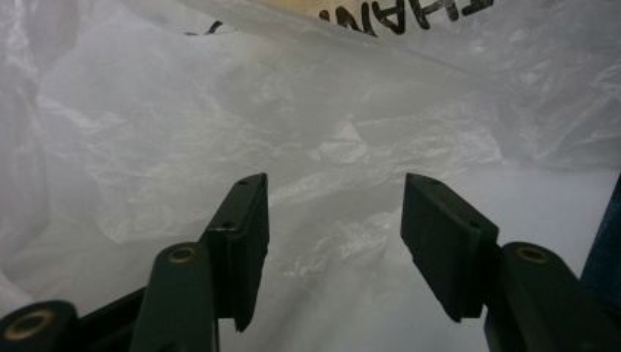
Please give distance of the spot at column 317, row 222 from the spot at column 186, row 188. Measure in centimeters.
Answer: Just about 7.4 centimeters.
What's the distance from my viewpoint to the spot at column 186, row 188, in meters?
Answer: About 0.175 meters.
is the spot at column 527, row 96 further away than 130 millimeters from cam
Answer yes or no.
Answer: Yes
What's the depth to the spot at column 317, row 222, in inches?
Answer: It's 6.4 inches away.
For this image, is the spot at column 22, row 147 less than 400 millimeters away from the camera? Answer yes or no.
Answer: Yes
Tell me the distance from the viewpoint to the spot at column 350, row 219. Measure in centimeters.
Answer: I'd estimate 16.3 centimeters.
